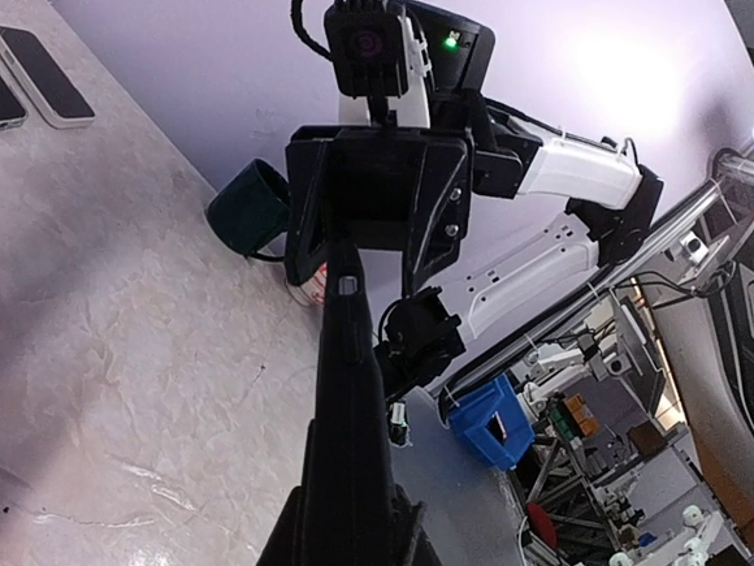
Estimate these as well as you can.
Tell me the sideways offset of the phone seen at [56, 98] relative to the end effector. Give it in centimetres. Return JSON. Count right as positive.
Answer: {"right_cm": -27.2}
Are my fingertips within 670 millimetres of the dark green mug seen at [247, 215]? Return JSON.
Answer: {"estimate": true}
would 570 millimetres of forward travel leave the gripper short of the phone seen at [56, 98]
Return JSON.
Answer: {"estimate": false}
